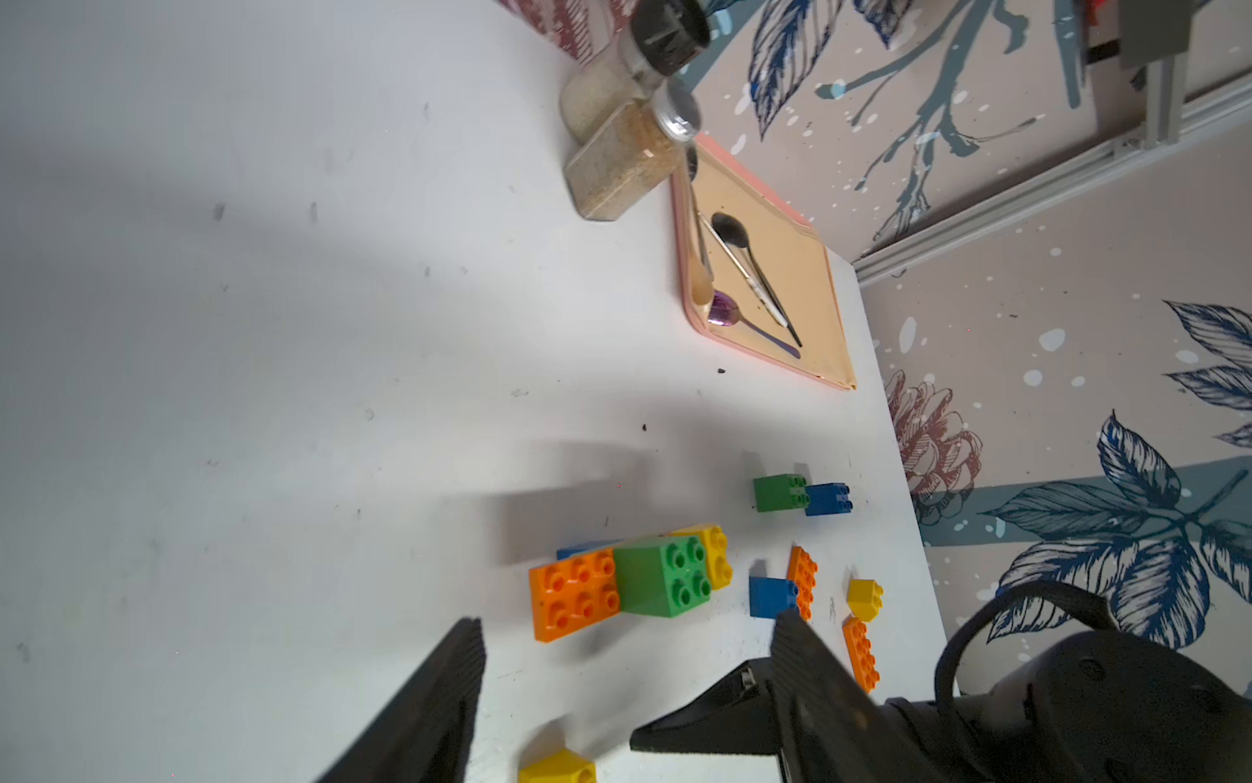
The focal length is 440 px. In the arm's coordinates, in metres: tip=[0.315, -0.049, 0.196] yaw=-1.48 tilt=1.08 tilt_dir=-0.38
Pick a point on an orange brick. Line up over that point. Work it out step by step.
Orange brick: pixel (576, 596)
Where the gripper would land: (390, 616)
Offset right in the image ≈ 0.070 m
Offset up in the image ≈ 0.009 m
Image right, in the arm's axes = (cos(yaw), sin(yaw)) = (cos(-1.48), sin(-1.48)) = (0.091, -0.996)
Image up, in the arm's axes = (-sin(yaw), cos(yaw)) = (0.996, 0.091)
Move = offset right × image right + offset up × image up = 0.070 × (0.091, -0.996) + 0.009 × (0.996, 0.091) = (0.015, -0.069) m
New position = tip + move = (0.315, -0.049) + (0.015, -0.069) = (0.330, -0.118) m
Length of the move = √(0.015² + (-0.069)²) = 0.071 m
Lined up to begin with (within 0.02 m)? 0.071 ≥ 0.02, so no
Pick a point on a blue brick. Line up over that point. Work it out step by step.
Blue brick: pixel (771, 594)
Where the gripper would land: (390, 616)
Offset right in the image ≈ 0.314 m
Offset up in the image ≈ 0.013 m
Image right, in the arm's axes = (cos(yaw), sin(yaw)) = (cos(-1.48), sin(-1.48)) = (0.091, -0.996)
Image up, in the arm's axes = (-sin(yaw), cos(yaw)) = (0.996, 0.091)
Move = offset right × image right + offset up × image up = 0.314 × (0.091, -0.996) + 0.013 × (0.996, 0.091) = (0.042, -0.312) m
New position = tip + move = (0.315, -0.049) + (0.042, -0.312) = (0.357, -0.361) m
Length of the move = √(0.042² + (-0.312)²) = 0.315 m
Lined up to begin with (within 0.02 m)? 0.315 ≥ 0.02, so no
